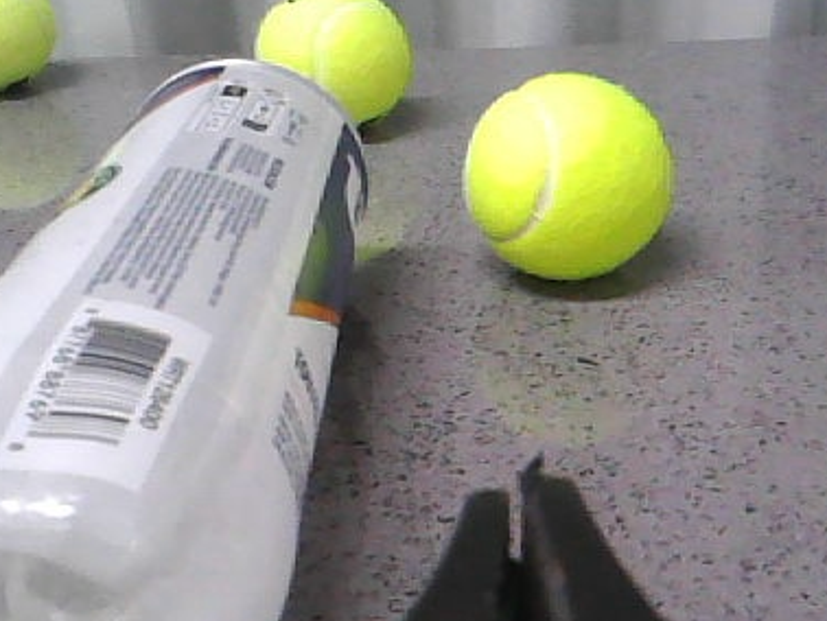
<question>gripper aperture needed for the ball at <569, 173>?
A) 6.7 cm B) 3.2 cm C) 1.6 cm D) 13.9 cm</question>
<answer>A</answer>
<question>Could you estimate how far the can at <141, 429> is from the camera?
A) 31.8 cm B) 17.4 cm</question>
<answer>B</answer>
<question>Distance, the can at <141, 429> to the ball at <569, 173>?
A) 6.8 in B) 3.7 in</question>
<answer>A</answer>
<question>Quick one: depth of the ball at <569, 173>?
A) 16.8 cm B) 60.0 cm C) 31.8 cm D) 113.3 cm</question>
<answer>C</answer>
